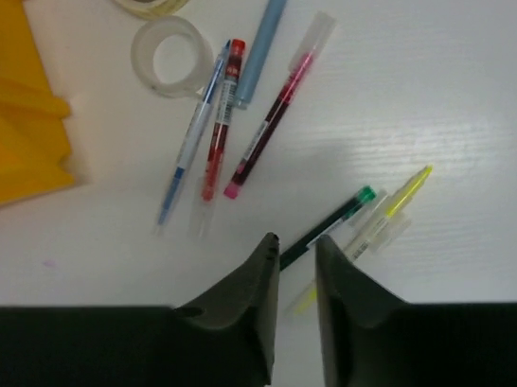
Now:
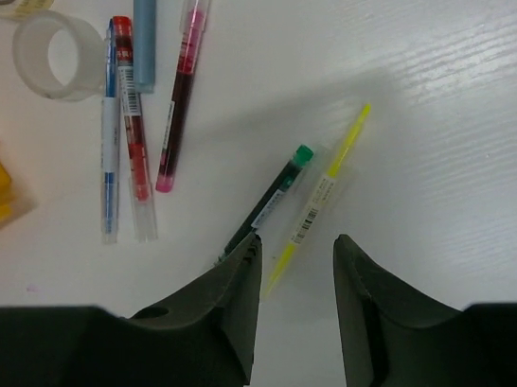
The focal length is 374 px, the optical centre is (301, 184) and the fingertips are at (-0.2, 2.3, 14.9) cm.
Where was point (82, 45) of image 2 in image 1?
[202, 56]
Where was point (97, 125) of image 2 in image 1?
[183, 124]
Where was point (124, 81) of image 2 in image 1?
[226, 94]
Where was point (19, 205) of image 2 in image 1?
[69, 178]
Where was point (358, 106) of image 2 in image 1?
[421, 165]
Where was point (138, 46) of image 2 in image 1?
[249, 69]
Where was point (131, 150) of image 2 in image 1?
[211, 154]
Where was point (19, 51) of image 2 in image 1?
[139, 43]
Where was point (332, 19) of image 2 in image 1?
[416, 92]
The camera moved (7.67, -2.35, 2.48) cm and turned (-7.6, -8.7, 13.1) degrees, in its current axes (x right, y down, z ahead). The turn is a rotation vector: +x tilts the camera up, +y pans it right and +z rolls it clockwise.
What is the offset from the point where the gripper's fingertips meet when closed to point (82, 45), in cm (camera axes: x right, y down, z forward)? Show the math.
In image 1: (202, 56)
Lens distortion: small
Without the rotation = (202, 56) rotated by (7.6, 8.7, -13.1) degrees = (225, 24)
Disparity in x = 225 - 82 = 143 px
Pixels from centre = 225 - 301 = -76 px
Depth = (focal length * move right - pixels from centre * move ahead) / disparity = (374 * 7.67 - (-76) * 2.48) / 143 = (2868.58 - (-188.48)) / 143 = 3057.06 / 143 = 21.4 cm
Right of the camera: about -12.7 cm
Down from the camera: about -8.0 cm
From the fingertips = (right, down, depth) - fingertips = (-12.7, -8.0, 21.4) - (-0.2, 2.3, 14.9) = (-12.5, -10.3, 6.5) cm
Would closing now pinch that exact spot? no
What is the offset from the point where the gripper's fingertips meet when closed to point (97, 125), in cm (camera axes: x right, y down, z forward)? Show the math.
In image 1: (183, 124)
Lens distortion: small
Without the rotation = (183, 124) rotated by (7.6, 8.7, -13.1) degrees = (225, 97)
Disparity in x = 225 - 97 = 128 px
Pixels from centre = 225 - 301 = -76 px
Depth = (focal length * move right - pixels from centre * move ahead) / disparity = (374 * 7.67 - (-76) * 2.48) / 128 = (2868.58 - (-188.48)) / 128 = 3057.06 / 128 = 23.9 cm
Right of the camera: about -13.2 cm
Down from the camera: about -3.8 cm
From the fingertips = (right, down, depth) - fingertips = (-13.2, -3.8, 23.9) - (-0.2, 2.3, 14.9) = (-13.0, -6.1, 9.0) cm
Would closing now pinch that exact spot? no
